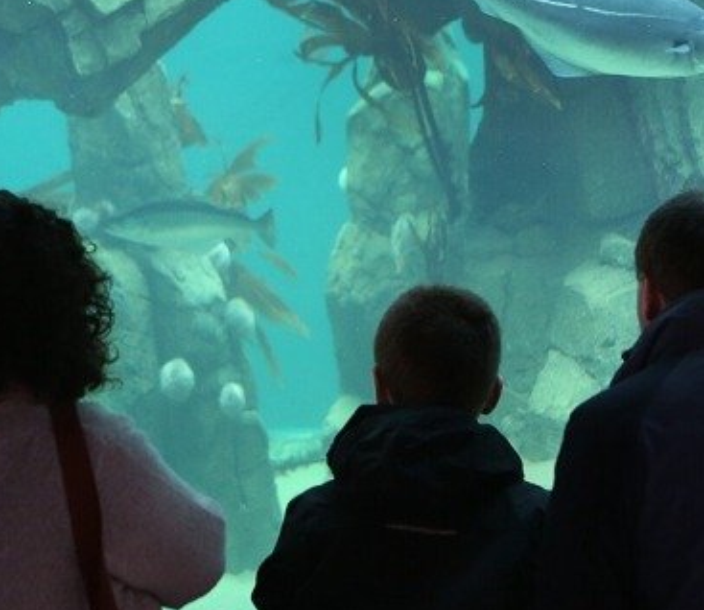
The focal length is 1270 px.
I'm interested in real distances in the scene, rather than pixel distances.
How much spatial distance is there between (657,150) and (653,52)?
3.89 meters

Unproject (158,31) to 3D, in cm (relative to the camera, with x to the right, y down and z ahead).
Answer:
(-140, -198, 904)

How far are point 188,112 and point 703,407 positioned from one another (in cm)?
1104

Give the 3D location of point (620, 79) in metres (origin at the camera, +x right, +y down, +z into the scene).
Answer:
(2.03, -1.70, 9.49)

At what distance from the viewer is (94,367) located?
155 cm

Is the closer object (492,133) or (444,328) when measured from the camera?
(444,328)

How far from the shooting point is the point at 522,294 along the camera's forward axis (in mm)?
10181

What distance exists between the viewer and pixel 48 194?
38.9 ft

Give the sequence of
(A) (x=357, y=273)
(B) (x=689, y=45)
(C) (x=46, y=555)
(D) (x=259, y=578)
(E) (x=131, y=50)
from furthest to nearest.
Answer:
(A) (x=357, y=273), (E) (x=131, y=50), (B) (x=689, y=45), (D) (x=259, y=578), (C) (x=46, y=555)

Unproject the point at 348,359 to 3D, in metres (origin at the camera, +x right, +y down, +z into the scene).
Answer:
(-0.03, 0.46, 11.39)

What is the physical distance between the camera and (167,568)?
1474 mm

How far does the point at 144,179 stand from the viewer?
12.3 meters

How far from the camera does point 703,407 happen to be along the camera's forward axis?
5.40ft

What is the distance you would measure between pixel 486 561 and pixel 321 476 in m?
11.5

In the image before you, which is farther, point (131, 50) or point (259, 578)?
point (131, 50)

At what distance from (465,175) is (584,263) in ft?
4.06

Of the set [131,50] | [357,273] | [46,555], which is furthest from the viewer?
[357,273]

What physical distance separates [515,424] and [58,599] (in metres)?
8.52

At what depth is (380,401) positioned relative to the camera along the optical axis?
71.7 inches

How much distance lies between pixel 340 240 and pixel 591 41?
5.64 m

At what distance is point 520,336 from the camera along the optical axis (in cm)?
1013

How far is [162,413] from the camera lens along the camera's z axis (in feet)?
36.2

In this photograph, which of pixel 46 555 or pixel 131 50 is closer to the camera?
pixel 46 555
